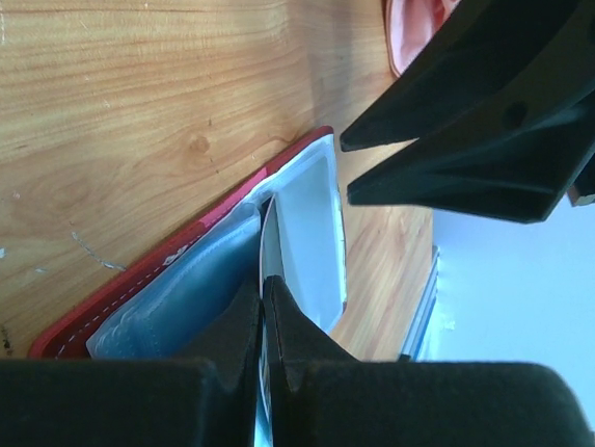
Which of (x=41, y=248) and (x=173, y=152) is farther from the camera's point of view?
(x=173, y=152)

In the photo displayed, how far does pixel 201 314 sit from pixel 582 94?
0.398ft

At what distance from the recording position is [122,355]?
105mm

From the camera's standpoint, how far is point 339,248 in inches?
9.01

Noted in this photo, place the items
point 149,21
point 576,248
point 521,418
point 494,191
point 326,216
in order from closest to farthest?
point 521,418 < point 149,21 < point 494,191 < point 326,216 < point 576,248

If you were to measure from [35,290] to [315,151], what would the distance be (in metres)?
0.13

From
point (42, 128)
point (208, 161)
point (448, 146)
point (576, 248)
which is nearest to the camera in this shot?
point (42, 128)

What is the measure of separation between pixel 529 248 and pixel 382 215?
0.33 meters

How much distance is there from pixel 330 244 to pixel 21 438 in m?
0.19

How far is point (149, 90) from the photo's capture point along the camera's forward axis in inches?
4.31

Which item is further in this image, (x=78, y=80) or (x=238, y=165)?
(x=238, y=165)

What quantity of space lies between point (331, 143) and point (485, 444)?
0.616ft

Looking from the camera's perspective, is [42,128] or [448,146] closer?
[42,128]

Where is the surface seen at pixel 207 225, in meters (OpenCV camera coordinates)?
(-0.028, 0.001, 0.134)

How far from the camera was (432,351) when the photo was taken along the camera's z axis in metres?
0.65

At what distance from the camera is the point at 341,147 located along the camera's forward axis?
222mm

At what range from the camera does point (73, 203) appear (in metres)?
0.09

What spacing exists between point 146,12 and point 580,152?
0.14 meters

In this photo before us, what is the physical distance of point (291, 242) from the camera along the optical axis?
0.614 ft

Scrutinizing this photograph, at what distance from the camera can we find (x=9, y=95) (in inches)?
3.07

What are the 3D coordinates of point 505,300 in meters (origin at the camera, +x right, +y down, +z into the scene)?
(0.279, 0.105, 0.622)

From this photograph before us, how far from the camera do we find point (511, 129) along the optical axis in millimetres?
143

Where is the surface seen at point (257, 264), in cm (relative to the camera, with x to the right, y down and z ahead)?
(-1.5, 1.4, 15.7)
